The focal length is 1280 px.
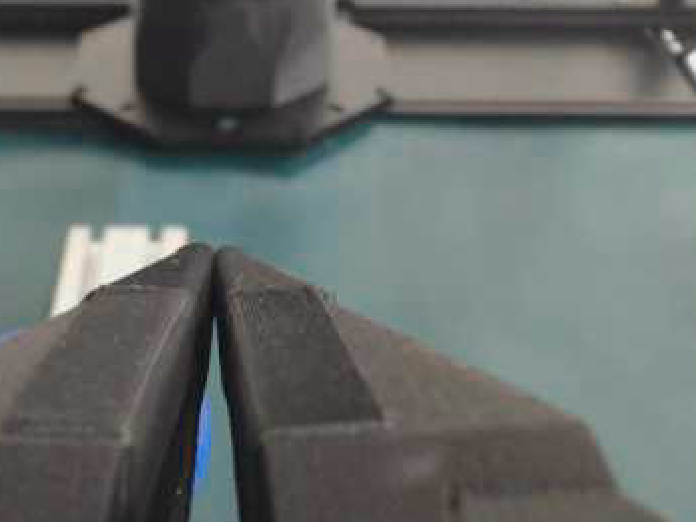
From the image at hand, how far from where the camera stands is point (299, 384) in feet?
0.359

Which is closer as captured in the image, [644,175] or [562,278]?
[562,278]

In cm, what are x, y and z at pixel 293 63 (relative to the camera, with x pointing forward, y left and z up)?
(80.8, 3.4, 12.6)

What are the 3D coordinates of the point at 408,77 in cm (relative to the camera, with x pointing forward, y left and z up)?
(90.9, -4.3, 13.1)

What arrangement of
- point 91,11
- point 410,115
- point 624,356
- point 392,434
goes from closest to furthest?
point 392,434
point 624,356
point 410,115
point 91,11

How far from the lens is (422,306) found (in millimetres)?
681

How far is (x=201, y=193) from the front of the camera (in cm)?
76.8

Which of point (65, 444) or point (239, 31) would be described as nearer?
point (65, 444)

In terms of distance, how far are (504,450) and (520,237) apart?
65.6cm

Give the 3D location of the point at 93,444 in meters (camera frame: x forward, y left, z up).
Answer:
(0.098, 0.020, -0.014)

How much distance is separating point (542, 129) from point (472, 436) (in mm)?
778

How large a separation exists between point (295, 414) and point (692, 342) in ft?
1.942

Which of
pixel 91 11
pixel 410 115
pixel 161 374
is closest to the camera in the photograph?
pixel 161 374

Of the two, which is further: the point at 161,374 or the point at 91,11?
the point at 91,11

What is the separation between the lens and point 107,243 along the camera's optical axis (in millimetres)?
708

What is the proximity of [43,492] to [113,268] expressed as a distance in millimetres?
608

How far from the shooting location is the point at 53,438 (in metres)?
0.097

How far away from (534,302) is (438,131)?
0.651 feet

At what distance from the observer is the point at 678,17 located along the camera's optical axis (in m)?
0.985

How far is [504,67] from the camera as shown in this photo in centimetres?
92.9

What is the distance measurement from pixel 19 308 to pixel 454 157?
0.304 meters

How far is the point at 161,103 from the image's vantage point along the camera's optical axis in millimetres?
821

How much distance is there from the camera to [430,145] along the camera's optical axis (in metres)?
0.835
